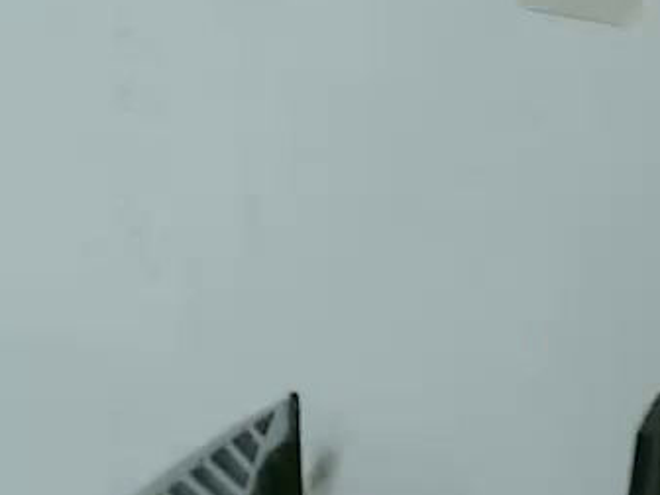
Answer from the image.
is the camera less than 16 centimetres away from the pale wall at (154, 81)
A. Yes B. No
B
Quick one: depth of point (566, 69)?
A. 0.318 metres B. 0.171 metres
A
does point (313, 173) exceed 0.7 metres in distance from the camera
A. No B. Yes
A
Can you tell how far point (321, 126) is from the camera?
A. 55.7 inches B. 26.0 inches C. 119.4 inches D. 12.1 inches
D
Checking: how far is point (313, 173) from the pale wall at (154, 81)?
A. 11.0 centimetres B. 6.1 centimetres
B
